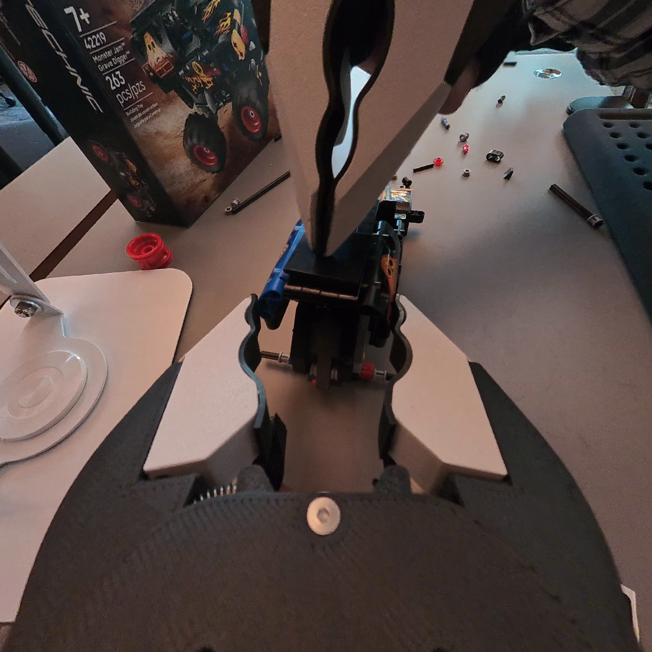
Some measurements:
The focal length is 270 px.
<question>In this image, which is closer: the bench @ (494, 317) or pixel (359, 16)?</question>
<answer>pixel (359, 16)</answer>
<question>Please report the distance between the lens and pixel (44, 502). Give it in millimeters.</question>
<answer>158</answer>
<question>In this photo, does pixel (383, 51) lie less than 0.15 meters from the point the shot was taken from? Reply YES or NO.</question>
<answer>YES.</answer>
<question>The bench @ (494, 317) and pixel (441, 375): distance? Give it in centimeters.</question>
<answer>14.9</answer>
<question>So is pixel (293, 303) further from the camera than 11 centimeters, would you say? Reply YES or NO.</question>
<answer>YES.</answer>
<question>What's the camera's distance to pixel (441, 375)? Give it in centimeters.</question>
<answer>8.4</answer>
